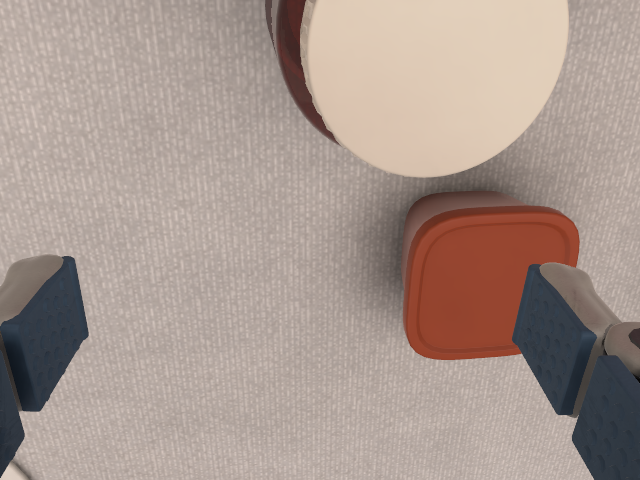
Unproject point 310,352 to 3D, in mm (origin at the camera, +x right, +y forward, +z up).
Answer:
(-6, 368, -73)

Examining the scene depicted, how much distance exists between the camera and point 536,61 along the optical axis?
0.154 m

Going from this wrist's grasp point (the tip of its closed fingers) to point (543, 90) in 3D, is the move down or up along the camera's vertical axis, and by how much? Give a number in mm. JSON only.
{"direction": "up", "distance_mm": 56}

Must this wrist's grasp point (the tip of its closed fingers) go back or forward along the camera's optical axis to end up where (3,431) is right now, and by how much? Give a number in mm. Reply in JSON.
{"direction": "back", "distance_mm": 37}

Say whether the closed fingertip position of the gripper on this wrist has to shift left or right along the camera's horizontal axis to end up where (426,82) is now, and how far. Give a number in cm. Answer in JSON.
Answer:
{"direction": "right", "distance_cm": 3.3}

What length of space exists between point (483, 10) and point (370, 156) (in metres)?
0.047

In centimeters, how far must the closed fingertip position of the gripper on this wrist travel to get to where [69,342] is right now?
5.5

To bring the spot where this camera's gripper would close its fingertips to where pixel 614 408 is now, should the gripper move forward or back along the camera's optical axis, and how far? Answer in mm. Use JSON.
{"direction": "back", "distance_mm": 40}

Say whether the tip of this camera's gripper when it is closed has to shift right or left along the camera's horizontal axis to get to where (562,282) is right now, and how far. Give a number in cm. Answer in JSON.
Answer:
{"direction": "right", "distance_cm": 5.8}

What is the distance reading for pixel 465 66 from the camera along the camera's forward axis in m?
0.153

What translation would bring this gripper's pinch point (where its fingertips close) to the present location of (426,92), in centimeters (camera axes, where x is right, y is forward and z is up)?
(3.3, 1.5, 5.4)

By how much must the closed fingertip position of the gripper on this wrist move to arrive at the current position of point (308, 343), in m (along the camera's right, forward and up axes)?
(-0.004, 0.225, -0.052)

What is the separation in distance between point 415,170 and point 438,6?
44 millimetres

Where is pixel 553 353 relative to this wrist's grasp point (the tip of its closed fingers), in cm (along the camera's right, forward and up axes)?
(5.4, -1.6, -1.1)

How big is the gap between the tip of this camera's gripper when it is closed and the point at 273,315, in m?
0.216

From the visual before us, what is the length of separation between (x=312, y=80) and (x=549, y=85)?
66 mm

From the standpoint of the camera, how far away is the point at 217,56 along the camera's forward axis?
10.97 inches

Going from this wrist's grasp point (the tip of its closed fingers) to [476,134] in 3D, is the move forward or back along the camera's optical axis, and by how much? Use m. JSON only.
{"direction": "forward", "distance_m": 0.023}

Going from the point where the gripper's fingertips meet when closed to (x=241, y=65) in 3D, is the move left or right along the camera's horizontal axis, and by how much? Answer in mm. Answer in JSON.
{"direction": "left", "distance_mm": 35}

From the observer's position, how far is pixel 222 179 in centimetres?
30.8
